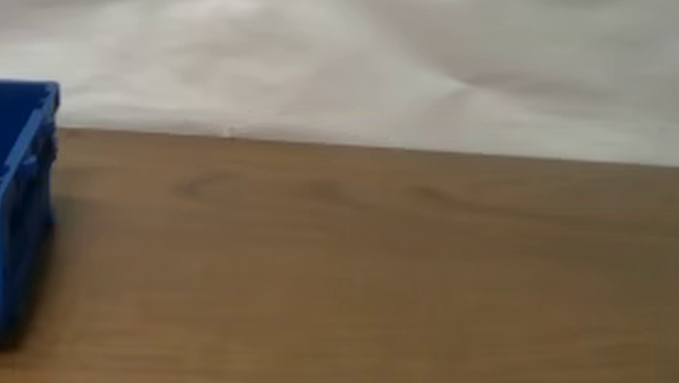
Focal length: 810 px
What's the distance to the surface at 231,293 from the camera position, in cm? Approximately 43.6 centimeters.
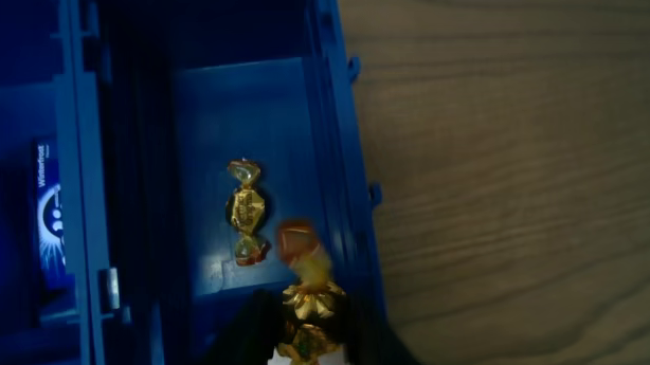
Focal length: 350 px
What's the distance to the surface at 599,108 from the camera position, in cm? Approximately 24.4 centimeters.
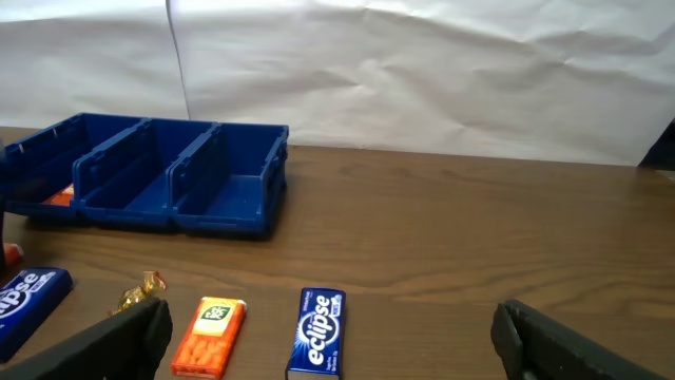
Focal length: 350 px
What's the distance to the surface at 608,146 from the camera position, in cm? Approximately 59.7 centimeters.
